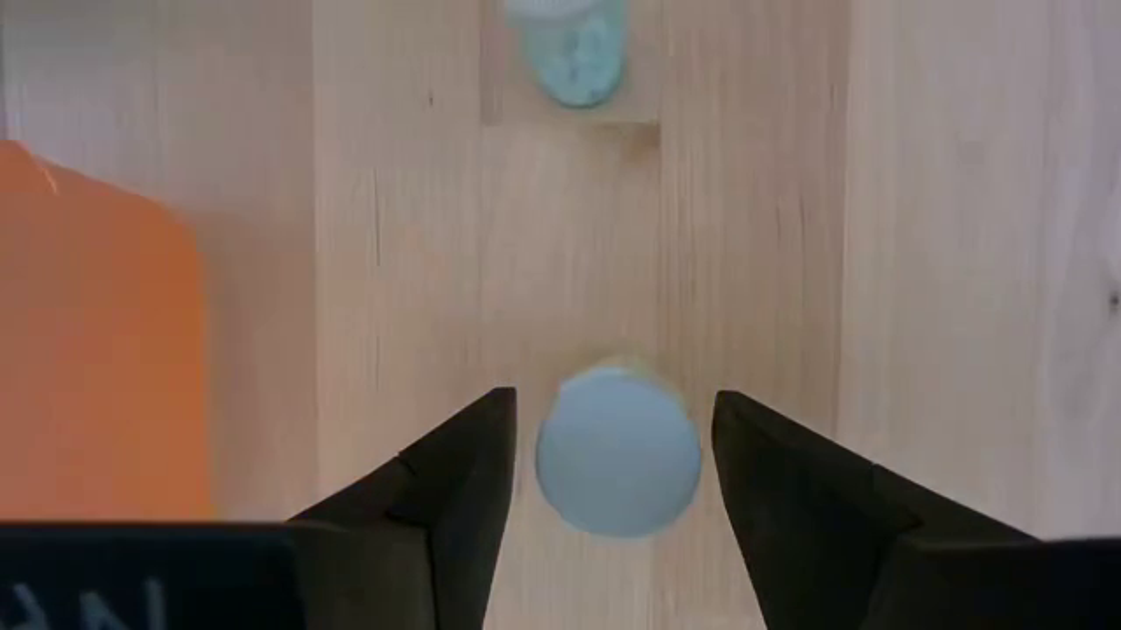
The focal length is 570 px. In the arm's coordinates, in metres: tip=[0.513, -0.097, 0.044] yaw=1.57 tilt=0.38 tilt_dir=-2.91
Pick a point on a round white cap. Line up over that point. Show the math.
Round white cap: pixel (617, 448)
Spot straight below the gripper: (617, 418)
Error right in the picture: about 0.000 m
Error up in the picture: about -0.002 m
Picture right, in the arm's axes = (cos(yaw), sin(yaw)) = (cos(1.57), sin(1.57)) = (0.001, 1.000)
Picture up, in the arm's axes = (-sin(yaw), cos(yaw)) = (-1.000, 0.001)
Move = error right * picture right + error up * picture up = 0.000 * (0.001, 1.000) + (-0.002) * (-1.000, 0.001) = (0.002, 0.000) m
Target = tip + move = (0.513, -0.097) + (0.002, 0.000) = (0.515, -0.097) m
Distance to move = sqrt(0.002^2 + 0.000^2) = 0.002 m
Already lined up (within 0.02 m)? 0.002 < 0.02, so yes
